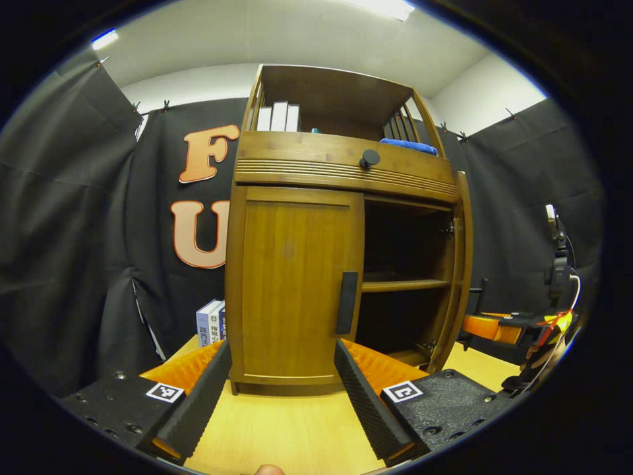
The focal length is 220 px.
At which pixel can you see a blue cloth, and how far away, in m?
(408, 144), 0.501 m

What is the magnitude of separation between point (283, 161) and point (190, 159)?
2.096 feet

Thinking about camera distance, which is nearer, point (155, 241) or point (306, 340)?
point (306, 340)

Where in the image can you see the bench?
(286, 429)

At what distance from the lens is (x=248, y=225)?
0.392 m

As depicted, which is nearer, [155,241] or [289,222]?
[289,222]

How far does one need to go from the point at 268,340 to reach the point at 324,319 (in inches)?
5.06

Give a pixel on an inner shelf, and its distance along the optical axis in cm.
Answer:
(405, 285), 47.1 cm

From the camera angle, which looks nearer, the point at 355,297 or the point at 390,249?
the point at 355,297

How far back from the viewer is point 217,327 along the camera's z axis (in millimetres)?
475

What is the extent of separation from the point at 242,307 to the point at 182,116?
1.116m

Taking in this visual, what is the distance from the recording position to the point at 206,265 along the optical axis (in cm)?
78.0

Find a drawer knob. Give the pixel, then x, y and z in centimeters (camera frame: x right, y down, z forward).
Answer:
(369, 158), at (11.6, -18.6, 40.4)

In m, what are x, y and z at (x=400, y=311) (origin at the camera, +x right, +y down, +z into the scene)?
(0.329, 0.310, 0.717)

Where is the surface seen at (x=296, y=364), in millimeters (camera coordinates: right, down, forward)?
(-34, 328, 399)

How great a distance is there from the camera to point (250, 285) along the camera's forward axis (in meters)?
0.385

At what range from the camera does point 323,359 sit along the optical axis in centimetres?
40.8

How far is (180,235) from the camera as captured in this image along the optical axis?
0.759m

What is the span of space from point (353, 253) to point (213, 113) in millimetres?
1023

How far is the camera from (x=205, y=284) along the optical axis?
795 millimetres

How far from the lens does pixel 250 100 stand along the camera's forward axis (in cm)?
43.7
